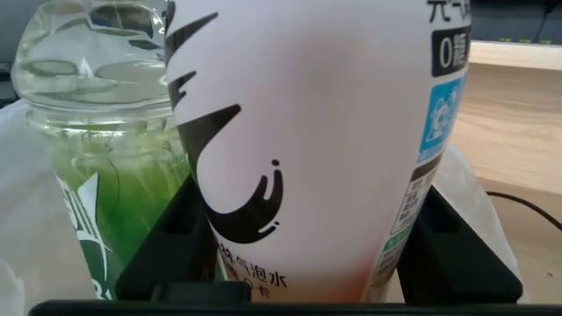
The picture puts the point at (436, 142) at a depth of six centimetres.
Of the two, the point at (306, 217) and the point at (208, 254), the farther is the point at (208, 254).
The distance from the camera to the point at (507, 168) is thirty-five centimetres.
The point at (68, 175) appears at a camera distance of eight centimetres.
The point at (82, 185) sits eight centimetres from the camera.
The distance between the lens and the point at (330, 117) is five centimetres.
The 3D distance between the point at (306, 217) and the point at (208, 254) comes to four centimetres.
